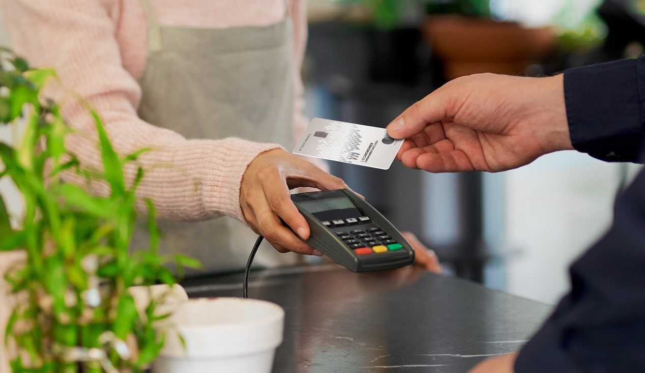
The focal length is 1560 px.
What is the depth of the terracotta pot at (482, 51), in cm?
316.5
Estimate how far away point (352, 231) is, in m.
1.292
